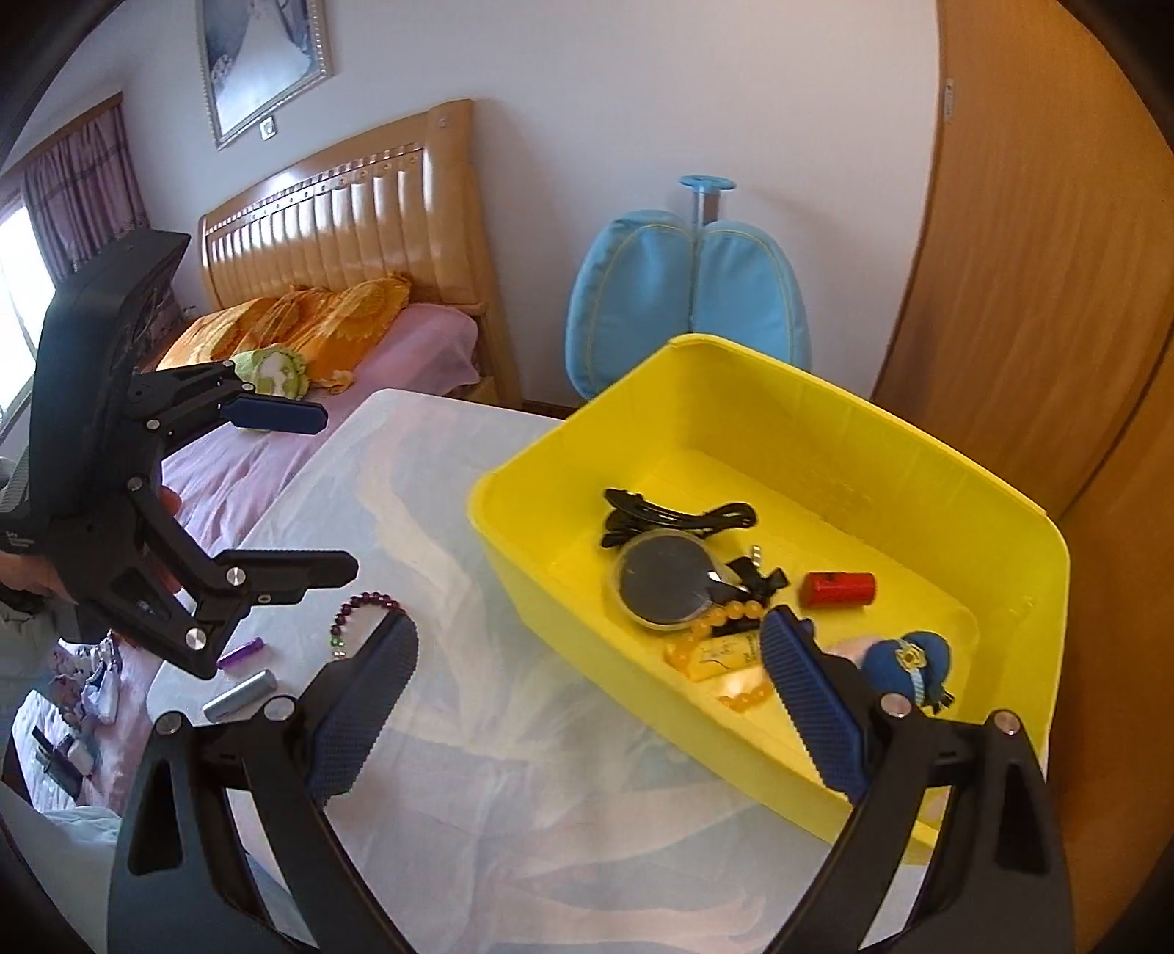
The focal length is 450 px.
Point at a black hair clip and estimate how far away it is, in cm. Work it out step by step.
Pixel: (633, 514)
Opposite edges: (607, 518), (756, 518)
Size in pixels = 756 − 607 = 149 px
True size ≈ 11.3 cm
Depth = focal length × true size ÷ size in pixels = 450 × 11.3 ÷ 149 = 34.1 cm
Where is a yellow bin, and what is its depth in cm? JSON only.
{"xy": [711, 422], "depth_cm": 37.3}
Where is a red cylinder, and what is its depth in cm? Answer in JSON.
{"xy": [821, 588], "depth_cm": 27.3}
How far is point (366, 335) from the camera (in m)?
1.01
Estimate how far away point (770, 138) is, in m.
0.67
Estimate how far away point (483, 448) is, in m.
0.43
